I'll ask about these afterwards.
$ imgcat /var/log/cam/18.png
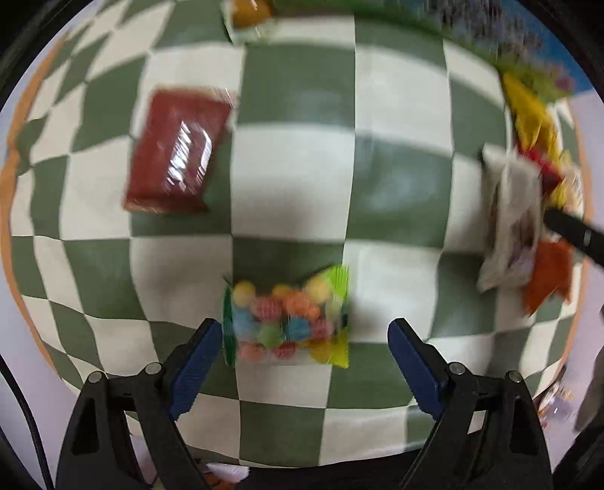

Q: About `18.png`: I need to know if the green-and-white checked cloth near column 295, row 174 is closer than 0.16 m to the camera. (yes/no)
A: Yes.
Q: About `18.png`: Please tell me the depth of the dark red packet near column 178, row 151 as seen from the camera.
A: 0.103 m.
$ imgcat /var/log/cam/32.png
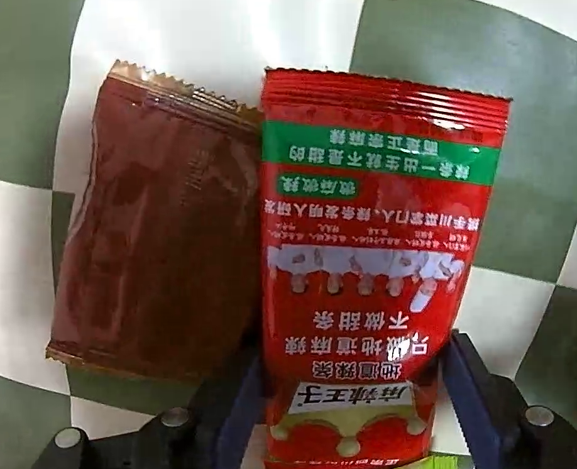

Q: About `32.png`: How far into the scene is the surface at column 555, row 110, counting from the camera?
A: 0.095 m.
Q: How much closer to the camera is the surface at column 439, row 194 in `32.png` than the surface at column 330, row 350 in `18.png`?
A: 0.046 m.
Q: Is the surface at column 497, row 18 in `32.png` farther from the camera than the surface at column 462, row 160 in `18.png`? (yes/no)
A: No.
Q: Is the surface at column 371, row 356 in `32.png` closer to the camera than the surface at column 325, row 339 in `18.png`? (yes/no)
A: Yes.
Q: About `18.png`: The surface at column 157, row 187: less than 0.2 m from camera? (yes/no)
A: Yes.
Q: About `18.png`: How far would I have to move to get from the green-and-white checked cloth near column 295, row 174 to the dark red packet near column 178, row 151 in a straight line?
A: 0.066 m.
